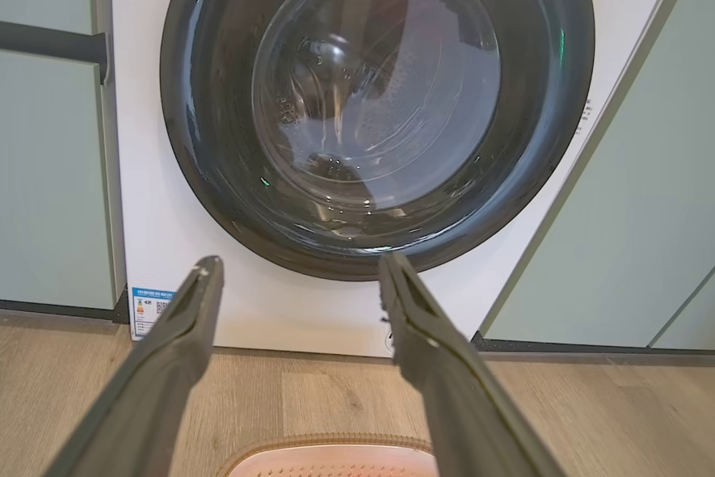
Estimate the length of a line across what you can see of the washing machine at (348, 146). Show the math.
True span ≈ 61.0 cm
Edges: (119, 146), (581, 146)
Apparent span = 581 − 119 = 462 px
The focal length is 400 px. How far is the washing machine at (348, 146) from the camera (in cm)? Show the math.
Distance = focal length × true span / apparent span = 400 × 61.0 / 462 = 52.8 cm
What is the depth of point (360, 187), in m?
0.554
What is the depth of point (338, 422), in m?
0.645
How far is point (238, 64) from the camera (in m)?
0.441
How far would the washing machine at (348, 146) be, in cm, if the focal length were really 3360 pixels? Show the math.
Distance = focal length × true span / apparent span = 3360 × 61.0 / 462 = 443.6 cm
